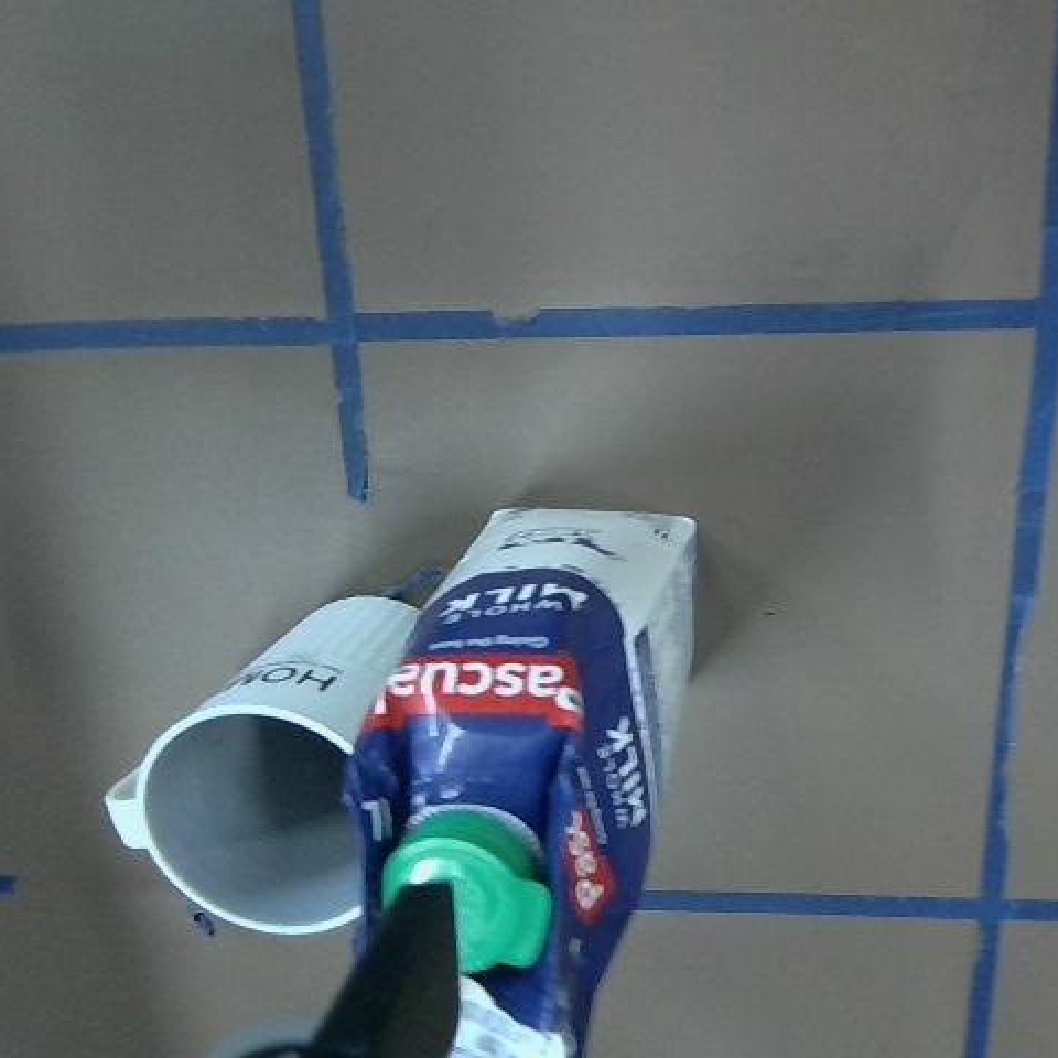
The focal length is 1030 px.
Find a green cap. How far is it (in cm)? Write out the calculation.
Position in the image: (463, 847)
Opposite edges: (406, 836), (544, 946)
Apparent span = sqrt((544 - 406)^2 + (946 - 836)^2) = 176 px
Actual span: about 3.5 cm
Depth = focal length * actual span / apparent span = 1030 * 3.5 / 176 = 20.5 cm
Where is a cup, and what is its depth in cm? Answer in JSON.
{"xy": [232, 803], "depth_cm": 35.6}
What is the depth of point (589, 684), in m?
0.23
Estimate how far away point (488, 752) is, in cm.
21.4
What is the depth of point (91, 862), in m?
0.44
